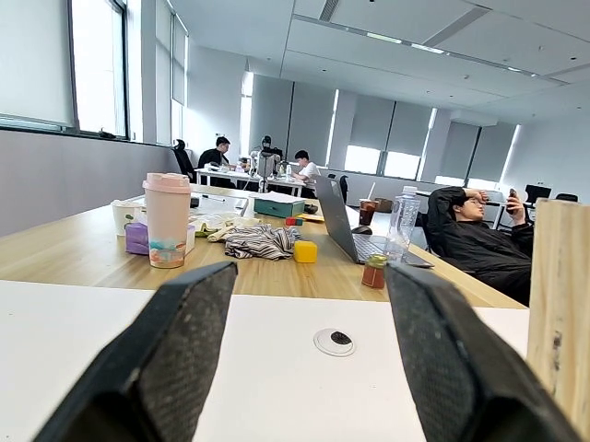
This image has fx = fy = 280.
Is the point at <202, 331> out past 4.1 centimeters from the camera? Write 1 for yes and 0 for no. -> 1
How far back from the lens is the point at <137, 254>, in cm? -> It's roughly 56.9 centimeters from the lens.
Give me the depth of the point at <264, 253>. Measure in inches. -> It's about 26.0 inches away.
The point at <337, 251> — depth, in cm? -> Depth: 77.8 centimeters.
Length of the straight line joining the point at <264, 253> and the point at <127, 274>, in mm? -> That's roughly 278 millimeters.
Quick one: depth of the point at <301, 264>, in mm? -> 649 millimeters from the camera.
